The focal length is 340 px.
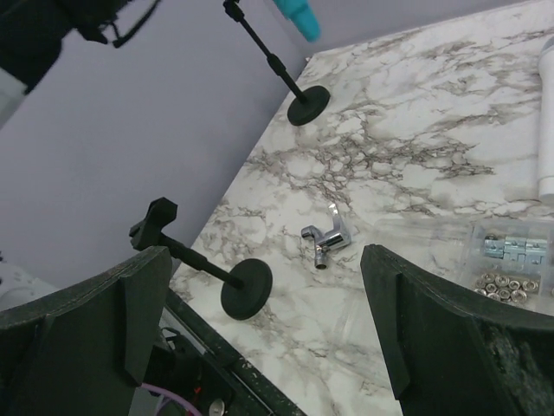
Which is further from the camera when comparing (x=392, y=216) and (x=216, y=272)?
(x=216, y=272)

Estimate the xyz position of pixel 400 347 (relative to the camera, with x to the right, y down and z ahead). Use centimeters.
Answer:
(3.8, 4.3, 10.6)

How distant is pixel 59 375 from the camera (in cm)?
7.4

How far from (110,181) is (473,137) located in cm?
66.2

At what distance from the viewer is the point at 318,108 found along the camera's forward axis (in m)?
0.742

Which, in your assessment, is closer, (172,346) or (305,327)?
(305,327)

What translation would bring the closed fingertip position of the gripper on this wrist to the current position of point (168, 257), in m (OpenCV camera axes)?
(-0.042, 0.001, -0.003)

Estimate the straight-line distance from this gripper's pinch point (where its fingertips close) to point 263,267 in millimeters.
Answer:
447

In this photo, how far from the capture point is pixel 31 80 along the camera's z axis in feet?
1.000

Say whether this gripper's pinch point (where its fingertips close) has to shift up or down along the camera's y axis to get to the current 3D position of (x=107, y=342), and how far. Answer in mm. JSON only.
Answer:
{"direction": "down", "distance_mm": 18}

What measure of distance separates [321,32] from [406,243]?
637 millimetres

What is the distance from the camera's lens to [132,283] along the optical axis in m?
0.110

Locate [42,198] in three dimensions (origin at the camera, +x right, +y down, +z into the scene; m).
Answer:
(-0.444, -0.021, 0.631)

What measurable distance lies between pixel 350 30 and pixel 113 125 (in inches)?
22.67

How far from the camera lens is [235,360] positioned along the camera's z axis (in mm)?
536

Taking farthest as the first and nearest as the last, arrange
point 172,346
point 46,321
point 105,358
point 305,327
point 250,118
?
point 250,118 > point 172,346 > point 305,327 > point 105,358 > point 46,321

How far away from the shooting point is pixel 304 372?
0.452 metres

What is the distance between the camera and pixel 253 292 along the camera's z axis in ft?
1.863

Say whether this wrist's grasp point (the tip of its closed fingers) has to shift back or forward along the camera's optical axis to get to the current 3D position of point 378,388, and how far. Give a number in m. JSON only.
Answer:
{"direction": "forward", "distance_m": 0.234}

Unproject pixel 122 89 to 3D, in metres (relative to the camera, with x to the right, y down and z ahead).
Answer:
(-0.317, -0.243, 0.683)

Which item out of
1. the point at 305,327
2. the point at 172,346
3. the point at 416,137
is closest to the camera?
the point at 305,327

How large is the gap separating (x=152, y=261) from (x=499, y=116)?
1.680 ft

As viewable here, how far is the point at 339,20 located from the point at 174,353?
780mm

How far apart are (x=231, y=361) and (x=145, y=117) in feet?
1.700

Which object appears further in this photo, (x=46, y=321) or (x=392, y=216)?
(x=392, y=216)

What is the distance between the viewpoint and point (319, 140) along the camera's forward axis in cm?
69.4

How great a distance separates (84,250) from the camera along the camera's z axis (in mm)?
690
